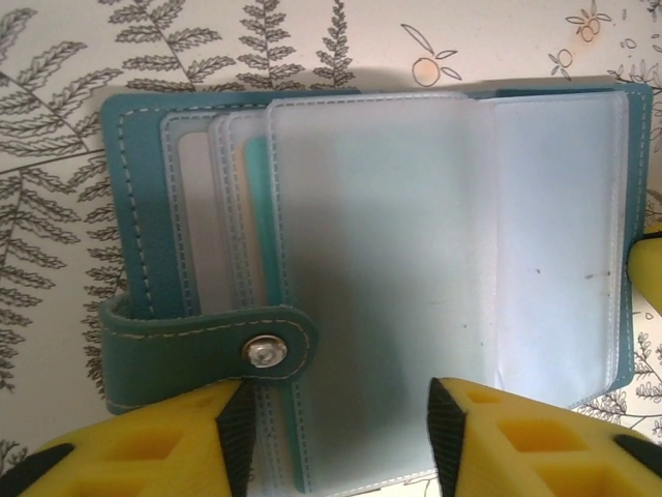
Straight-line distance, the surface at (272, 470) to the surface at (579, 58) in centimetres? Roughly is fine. Around 15 centimeters
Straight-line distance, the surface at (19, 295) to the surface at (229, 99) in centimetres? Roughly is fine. Around 6 centimeters
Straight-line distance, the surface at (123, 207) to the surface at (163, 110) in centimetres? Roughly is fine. Around 2 centimeters
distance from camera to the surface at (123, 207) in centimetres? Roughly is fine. Around 8 centimeters
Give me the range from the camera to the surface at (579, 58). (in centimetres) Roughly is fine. Around 13 centimeters
